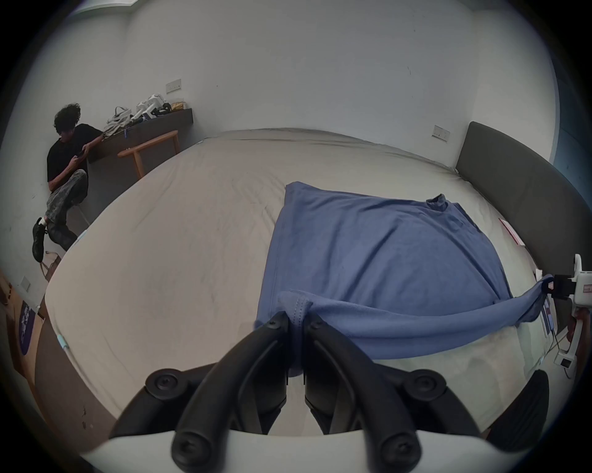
Compute the depth of pixel column 361, row 273 in camera coordinates.
Options: 0.529m | 1.955m | 1.017m | 0.275m
=> 0.275m
Straight-line distance, pixel column 356, row 89 to pixel column 421, row 172?
Options: 0.715m | 0.362m | 1.411m
=> 0.715m
What's the distance from my viewpoint to pixel column 363, row 245?
Options: 0.181m | 0.325m
=> 0.325m
Guess how far pixel column 175, row 262 is from the lens.
Options: 0.271m | 0.391m | 0.814m | 0.564m
=> 0.271m
how far apart pixel column 363, row 245 and pixel column 190, row 127
Options: 1.635m | 3.089m | 5.837m
=> 1.635m
